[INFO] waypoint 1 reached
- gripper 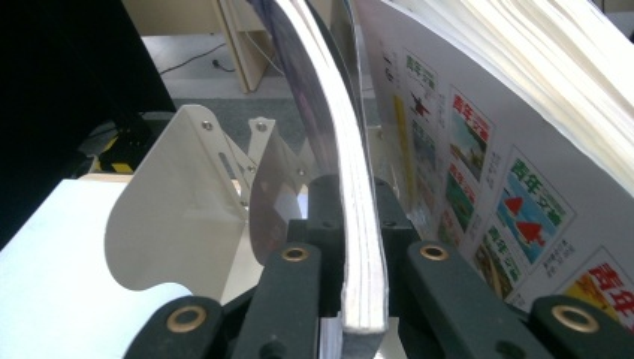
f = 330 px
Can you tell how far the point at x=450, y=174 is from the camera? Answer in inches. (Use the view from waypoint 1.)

Roughly 5.8 in.

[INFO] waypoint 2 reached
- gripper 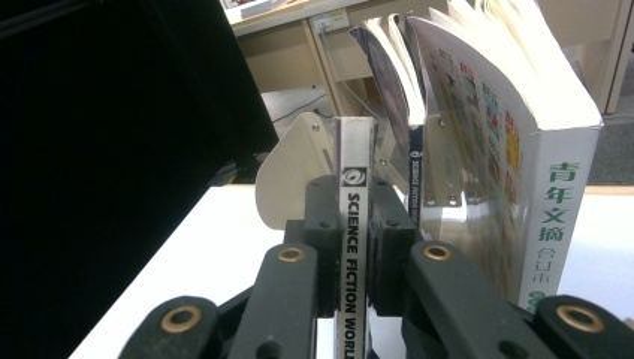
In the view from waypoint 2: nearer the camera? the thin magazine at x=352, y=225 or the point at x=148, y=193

Closer: the thin magazine at x=352, y=225

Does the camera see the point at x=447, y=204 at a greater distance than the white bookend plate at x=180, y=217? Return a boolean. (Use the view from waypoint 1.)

False

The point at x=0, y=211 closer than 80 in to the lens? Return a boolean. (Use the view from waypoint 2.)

True

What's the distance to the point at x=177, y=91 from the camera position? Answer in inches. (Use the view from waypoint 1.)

It's 71.1 in away.

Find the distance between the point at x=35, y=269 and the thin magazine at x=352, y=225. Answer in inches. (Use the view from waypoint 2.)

Around 49.4 in, point to point.

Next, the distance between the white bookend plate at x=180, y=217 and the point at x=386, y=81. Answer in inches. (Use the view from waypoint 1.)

approx 7.6 in

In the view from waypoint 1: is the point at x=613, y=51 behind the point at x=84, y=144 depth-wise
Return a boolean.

False

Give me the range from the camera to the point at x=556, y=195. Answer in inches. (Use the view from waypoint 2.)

4.8 in from the camera.

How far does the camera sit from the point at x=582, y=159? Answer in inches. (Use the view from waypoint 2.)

I'd say 4.4 in.

